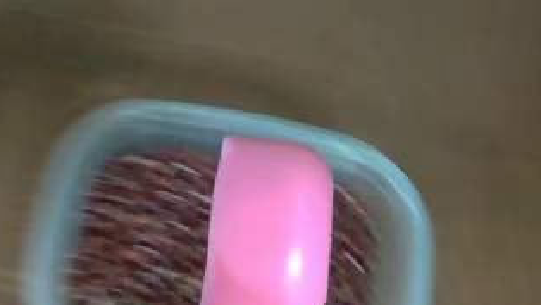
Point (6,109) has a depth from the camera of 29.9 cm.
Relative to the camera, point (102,143) sits at a depth of 23.5 cm.
In this image, the depth of point (255,73) is roughly 33.6 cm.
The straight-line distance between point (102,143) and point (307,90) is 14.3 cm.
